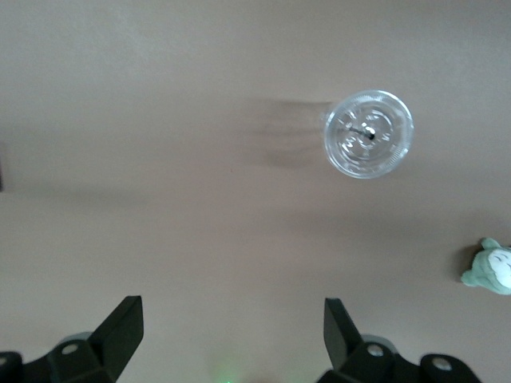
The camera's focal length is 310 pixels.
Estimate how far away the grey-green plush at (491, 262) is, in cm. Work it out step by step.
Real size ≈ 8.3 cm
Edges: (485, 287), (497, 241)
Size in pixels = √((497 - 485)² + (287 - 241)²) = 48 px
Depth = focal length · real size / size in pixels = 310 · 8.3 / 48 = 53.6 cm
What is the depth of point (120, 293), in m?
0.574
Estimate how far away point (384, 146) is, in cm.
34.8
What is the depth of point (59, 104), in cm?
46.4
